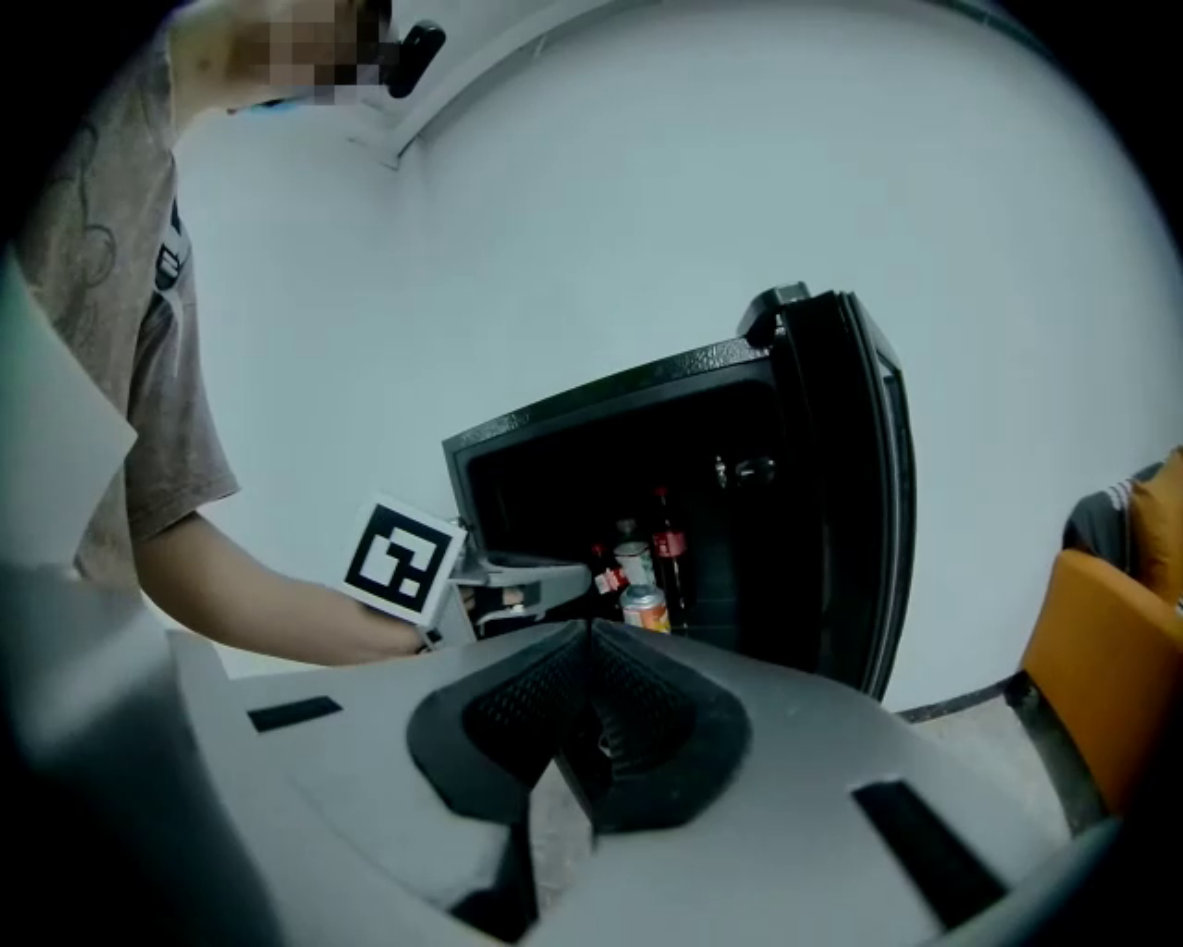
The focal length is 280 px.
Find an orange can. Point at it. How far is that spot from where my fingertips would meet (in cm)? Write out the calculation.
Where the fingertips would meet: pixel (574, 606), depth ≈ 10.7 cm
Orange can: pixel (642, 607), depth ≈ 35.8 cm
Ahead = object depth - fingertip depth = 35.8 - 10.7 = 25.1 cm
Right of the fingertips ≈ 7.6 cm
Down from the fingertips ≈ 12.8 cm
Straight-line distance = √(ahead² + right² + down²) = √(25.1² + 7.6² + 12.8²) = 29.2 cm
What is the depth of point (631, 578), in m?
0.508
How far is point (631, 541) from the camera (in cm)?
52.6
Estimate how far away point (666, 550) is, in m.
0.475
